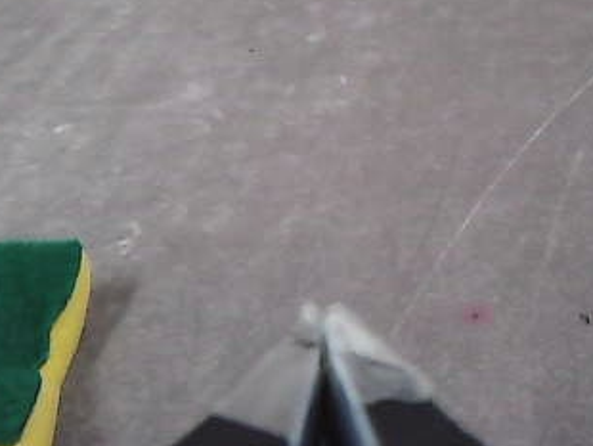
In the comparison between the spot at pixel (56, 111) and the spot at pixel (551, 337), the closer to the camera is the spot at pixel (551, 337).
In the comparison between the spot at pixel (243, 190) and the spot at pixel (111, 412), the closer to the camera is the spot at pixel (111, 412).
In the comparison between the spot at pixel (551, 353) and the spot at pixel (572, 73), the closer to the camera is the spot at pixel (551, 353).
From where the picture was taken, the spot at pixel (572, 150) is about 37.9 cm away.
